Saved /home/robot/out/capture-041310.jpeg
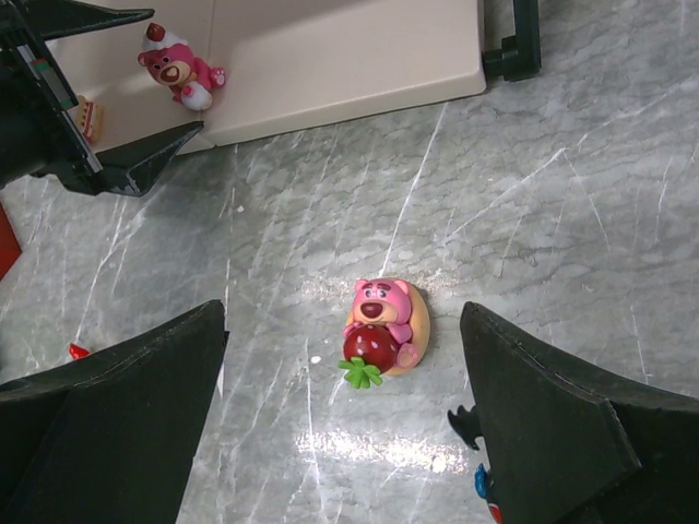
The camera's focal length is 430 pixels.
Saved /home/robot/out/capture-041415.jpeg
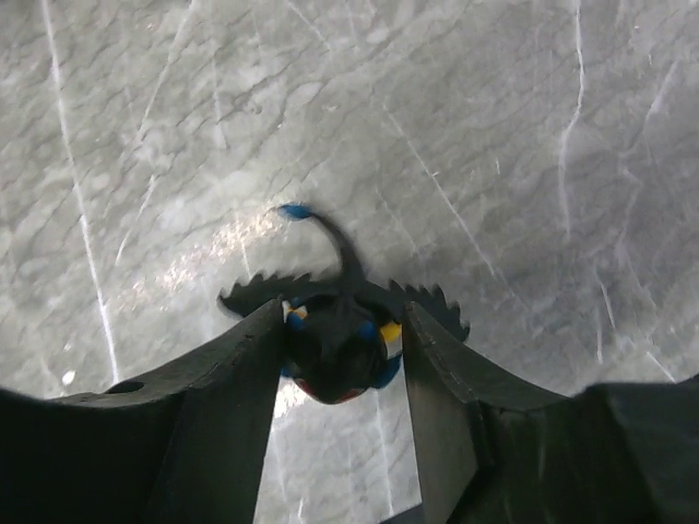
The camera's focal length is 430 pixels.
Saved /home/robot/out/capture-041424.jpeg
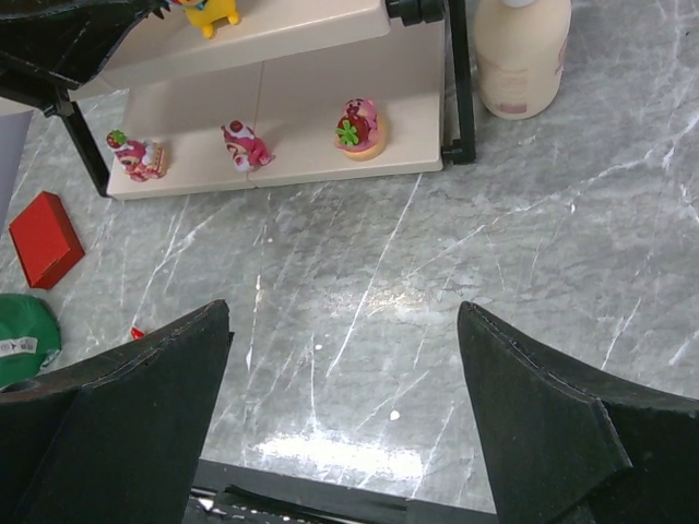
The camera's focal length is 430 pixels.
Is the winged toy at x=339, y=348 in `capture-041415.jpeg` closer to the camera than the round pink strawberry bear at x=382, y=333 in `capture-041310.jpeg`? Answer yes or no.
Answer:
Yes
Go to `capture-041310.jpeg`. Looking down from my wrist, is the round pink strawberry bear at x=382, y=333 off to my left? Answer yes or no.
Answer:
No
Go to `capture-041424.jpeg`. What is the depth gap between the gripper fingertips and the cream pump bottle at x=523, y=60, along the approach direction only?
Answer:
27.5 cm
